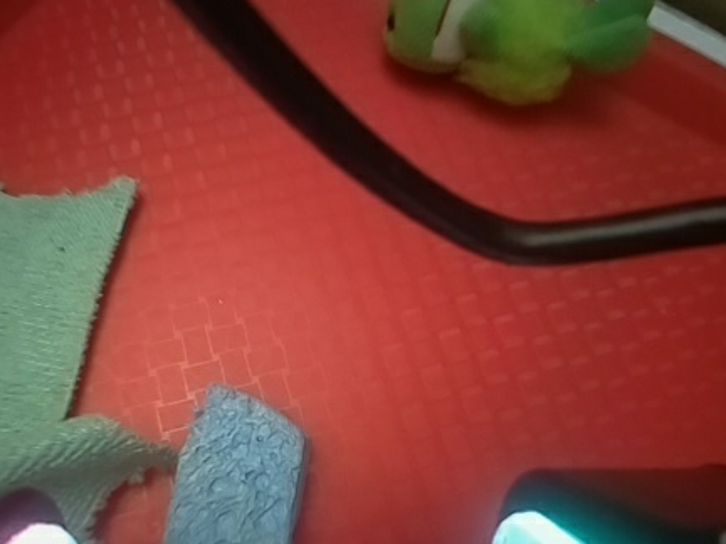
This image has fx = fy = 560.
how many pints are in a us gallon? 8 pints
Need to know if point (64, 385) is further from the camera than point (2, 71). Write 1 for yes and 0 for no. 0
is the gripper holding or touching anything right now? nothing that i can see
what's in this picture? a red textured surface with a frayed green cloth, a blue-grey block, a fuzzy green object and a black cable or tube running across the view.
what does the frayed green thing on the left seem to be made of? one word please fabric
